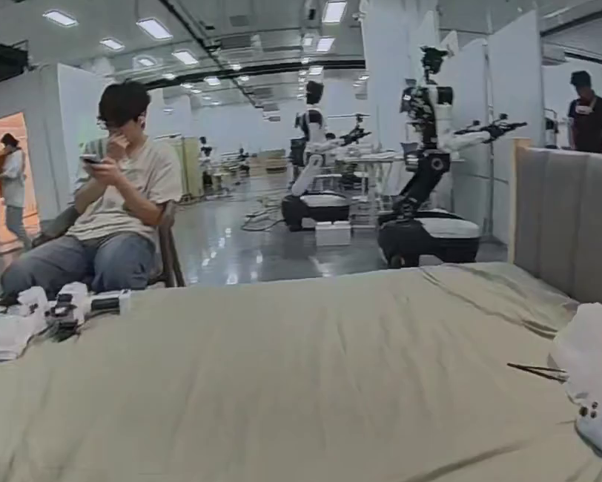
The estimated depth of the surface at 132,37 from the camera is 7121 mm.
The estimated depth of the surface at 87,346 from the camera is 814 mm.
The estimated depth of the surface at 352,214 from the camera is 4446 mm.
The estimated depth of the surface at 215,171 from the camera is 7409 mm.
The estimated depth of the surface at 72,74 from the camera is 6704 mm.
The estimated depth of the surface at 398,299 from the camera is 986 mm.
